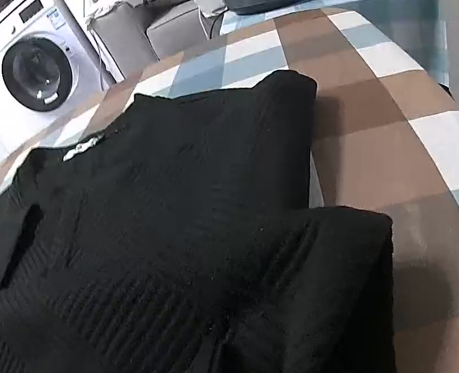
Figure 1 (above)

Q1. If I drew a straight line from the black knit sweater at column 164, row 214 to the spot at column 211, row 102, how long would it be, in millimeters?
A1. The black knit sweater at column 164, row 214 and the spot at column 211, row 102 are 123 millimeters apart.

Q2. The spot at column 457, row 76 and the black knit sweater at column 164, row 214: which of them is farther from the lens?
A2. Depth comparison of the spot at column 457, row 76 and the black knit sweater at column 164, row 214: the farther is the spot at column 457, row 76.

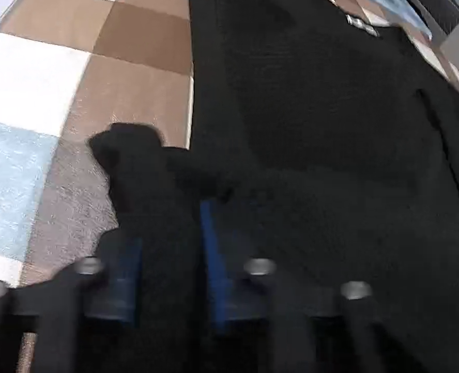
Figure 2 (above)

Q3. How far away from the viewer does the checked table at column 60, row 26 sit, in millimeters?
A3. The picture puts the checked table at column 60, row 26 at a depth of 171 millimeters.

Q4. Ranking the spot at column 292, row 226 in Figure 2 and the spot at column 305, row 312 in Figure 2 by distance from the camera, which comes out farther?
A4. When the spot at column 292, row 226 in Figure 2 and the spot at column 305, row 312 in Figure 2 are compared by camera distance, the farther is the spot at column 292, row 226 in Figure 2.

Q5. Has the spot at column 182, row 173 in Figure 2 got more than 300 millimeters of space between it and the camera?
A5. Nope

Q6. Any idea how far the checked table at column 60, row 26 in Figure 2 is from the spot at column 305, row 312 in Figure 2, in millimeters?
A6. The distance from the checked table at column 60, row 26 in Figure 2 to the spot at column 305, row 312 in Figure 2 is 214 millimeters.

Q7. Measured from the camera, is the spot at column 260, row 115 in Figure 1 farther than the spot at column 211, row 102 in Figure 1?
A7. Nope

